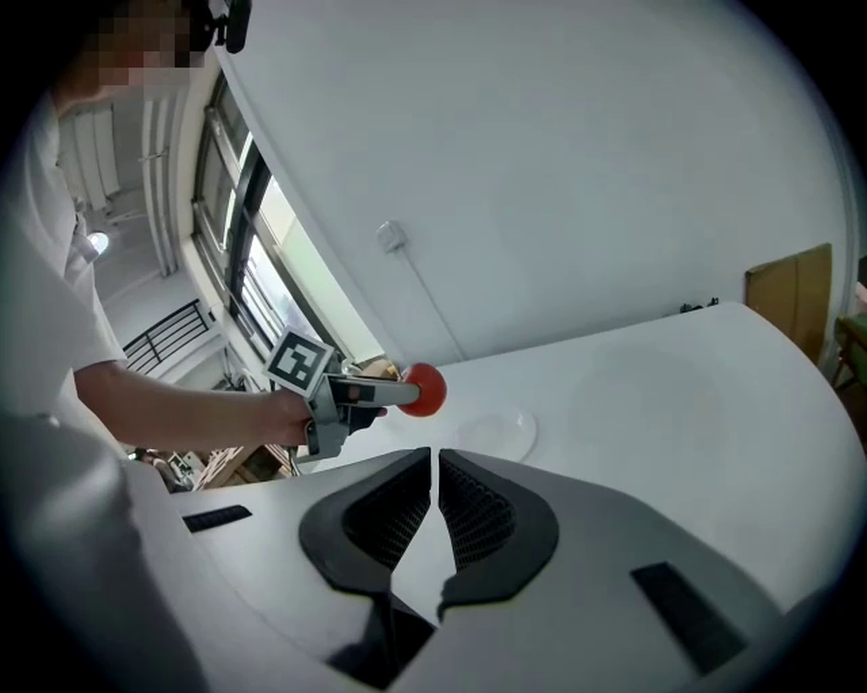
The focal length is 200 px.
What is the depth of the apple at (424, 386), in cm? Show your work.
True span ≈ 7.4 cm
Endpoints: (420, 416), (427, 365)
Span in the image = √((427 - 420)² + (416 - 365)²) = 51 px
Depth = focal length × true span / span in the image = 200 × 7.4 / 51 = 29.0 cm
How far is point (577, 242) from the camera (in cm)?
43.4
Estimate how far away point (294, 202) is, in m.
0.692
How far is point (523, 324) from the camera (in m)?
0.619
